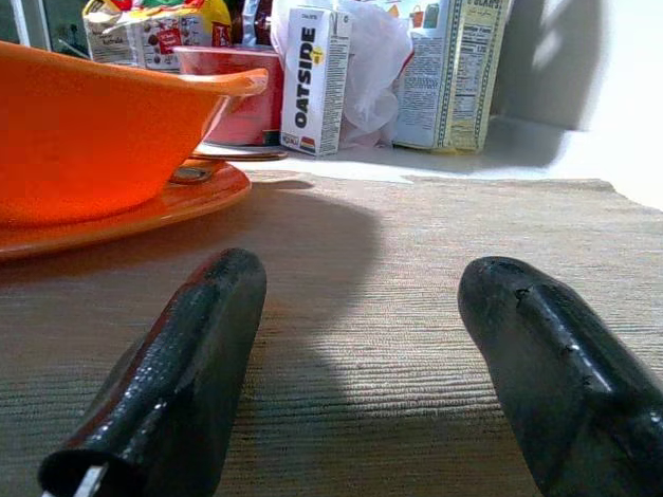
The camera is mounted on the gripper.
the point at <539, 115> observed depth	16.5 inches
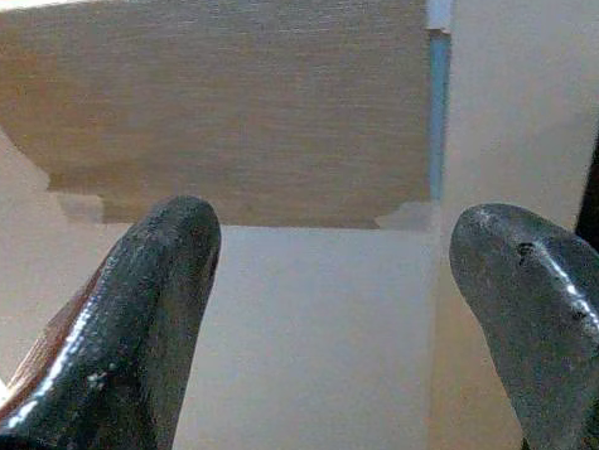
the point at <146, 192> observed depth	15.3 inches
